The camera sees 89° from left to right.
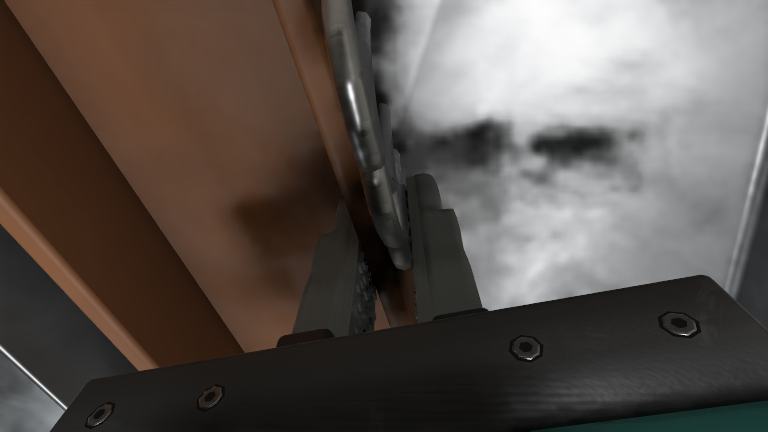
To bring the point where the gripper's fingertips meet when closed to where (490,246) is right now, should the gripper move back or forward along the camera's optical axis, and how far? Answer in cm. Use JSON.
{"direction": "forward", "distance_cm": 4.8}

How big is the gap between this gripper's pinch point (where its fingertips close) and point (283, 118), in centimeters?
5.1

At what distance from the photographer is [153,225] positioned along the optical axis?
157 mm

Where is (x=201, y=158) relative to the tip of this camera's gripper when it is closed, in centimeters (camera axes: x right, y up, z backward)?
(-7.0, 1.6, 0.9)

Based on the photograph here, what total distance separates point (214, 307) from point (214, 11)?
12.8 cm

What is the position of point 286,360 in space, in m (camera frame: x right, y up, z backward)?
(-0.017, -0.025, -0.066)

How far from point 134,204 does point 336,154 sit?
0.099 meters

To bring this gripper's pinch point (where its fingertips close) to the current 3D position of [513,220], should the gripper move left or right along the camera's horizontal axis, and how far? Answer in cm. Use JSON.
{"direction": "right", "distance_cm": 6.1}

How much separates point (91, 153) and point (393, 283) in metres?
0.114

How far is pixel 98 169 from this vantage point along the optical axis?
0.136 metres

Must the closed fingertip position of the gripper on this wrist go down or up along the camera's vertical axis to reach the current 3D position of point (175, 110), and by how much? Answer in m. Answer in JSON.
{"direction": "up", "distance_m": 0.031}

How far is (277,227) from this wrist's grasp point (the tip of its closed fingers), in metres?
0.048

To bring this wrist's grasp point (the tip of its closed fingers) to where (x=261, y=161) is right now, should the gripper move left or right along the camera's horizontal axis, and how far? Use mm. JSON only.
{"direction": "left", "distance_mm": 48}

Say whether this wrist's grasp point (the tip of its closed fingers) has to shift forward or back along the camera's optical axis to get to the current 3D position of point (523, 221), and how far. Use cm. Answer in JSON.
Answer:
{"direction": "forward", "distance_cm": 4.1}

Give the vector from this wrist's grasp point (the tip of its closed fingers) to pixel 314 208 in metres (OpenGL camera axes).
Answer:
(-0.031, -0.002, -0.002)

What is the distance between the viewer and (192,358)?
16.3 cm

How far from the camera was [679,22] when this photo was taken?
5.81 inches

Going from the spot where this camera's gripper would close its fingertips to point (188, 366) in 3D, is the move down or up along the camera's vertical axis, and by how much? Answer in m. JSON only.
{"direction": "down", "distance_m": 0.032}

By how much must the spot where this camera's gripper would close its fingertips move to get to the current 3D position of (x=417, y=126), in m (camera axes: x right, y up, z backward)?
(0.012, 0.034, -0.017)

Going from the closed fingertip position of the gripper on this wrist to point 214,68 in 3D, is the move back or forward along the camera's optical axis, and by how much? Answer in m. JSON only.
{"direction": "back", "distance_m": 0.026}
